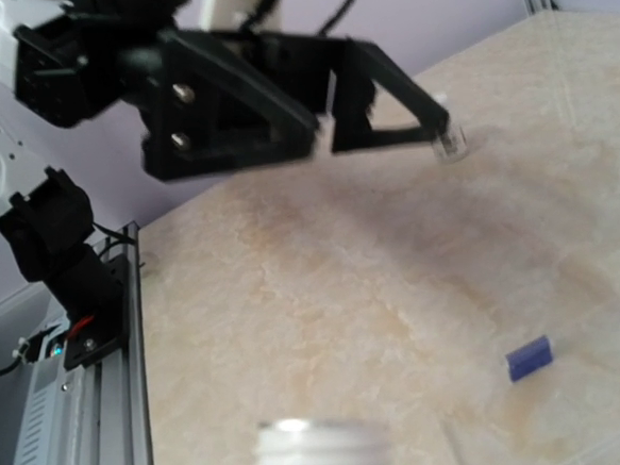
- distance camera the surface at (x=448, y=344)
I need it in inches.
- Roughly 12.3 inches.
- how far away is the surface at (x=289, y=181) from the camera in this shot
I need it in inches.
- Roughly 24.8 inches.
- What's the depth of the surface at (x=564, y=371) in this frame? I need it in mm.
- Roughly 259 millimetres.
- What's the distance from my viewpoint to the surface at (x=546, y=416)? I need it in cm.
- Roughly 24.3 centimetres.
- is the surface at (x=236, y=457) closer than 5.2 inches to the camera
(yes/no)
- No.
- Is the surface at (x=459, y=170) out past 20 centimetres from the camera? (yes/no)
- Yes.
